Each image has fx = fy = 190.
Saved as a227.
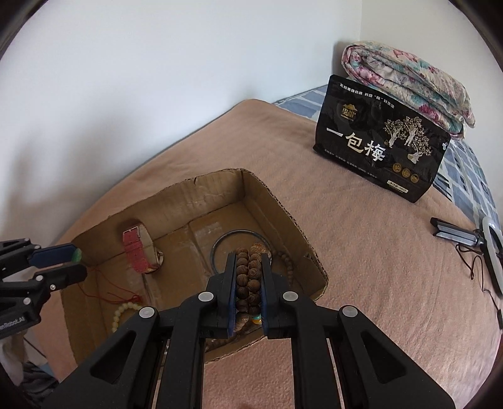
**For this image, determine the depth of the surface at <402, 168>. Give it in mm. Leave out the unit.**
240

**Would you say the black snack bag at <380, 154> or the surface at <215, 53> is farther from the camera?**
surface at <215, 53>

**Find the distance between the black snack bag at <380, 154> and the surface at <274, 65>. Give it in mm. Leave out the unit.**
412

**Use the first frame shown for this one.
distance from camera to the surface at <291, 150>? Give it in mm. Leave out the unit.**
343

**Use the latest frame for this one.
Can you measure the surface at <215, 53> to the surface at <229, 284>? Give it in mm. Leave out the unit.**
438

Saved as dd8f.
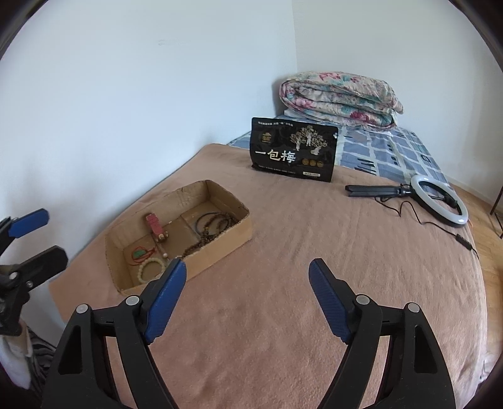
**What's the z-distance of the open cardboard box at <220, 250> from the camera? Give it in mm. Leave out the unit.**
311

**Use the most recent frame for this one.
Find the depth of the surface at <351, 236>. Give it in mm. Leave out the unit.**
340

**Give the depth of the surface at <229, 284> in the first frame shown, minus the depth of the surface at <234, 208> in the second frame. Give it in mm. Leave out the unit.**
-287

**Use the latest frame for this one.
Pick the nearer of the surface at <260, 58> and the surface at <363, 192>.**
surface at <363, 192>

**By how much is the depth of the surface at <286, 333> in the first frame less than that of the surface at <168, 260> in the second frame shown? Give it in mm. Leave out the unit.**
263

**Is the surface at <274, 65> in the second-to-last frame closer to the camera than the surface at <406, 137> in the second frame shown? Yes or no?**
yes

